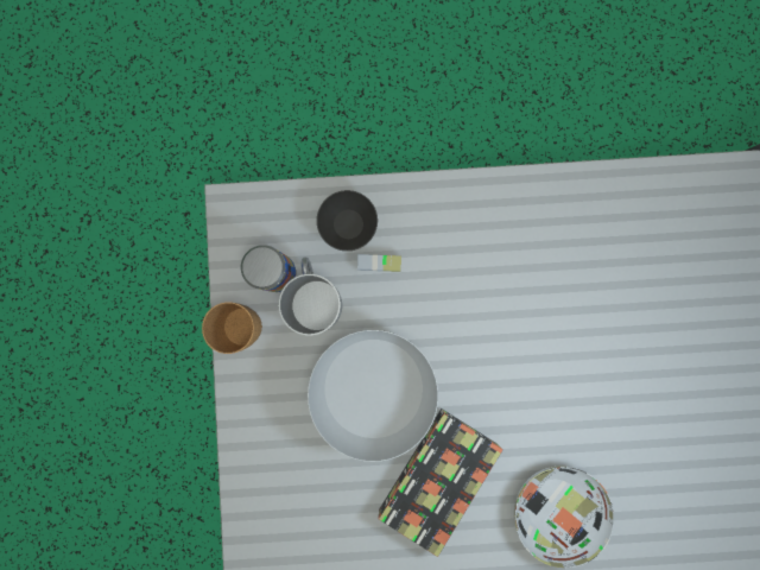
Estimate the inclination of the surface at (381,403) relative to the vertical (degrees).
approximately 90 degrees

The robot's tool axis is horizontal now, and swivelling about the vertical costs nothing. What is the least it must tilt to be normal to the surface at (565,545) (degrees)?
approximately 45 degrees

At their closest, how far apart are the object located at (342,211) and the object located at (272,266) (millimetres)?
approximately 62 mm

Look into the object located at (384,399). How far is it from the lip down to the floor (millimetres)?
approximately 83 mm

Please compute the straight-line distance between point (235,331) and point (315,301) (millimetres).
approximately 142 mm

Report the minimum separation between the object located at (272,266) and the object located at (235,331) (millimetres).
approximately 34 mm

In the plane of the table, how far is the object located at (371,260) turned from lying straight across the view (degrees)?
approximately 2 degrees

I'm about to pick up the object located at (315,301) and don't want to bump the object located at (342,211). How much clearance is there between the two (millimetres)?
approximately 38 mm

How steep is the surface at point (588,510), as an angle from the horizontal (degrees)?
approximately 39 degrees

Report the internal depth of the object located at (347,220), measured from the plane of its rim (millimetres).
approximately 39 mm

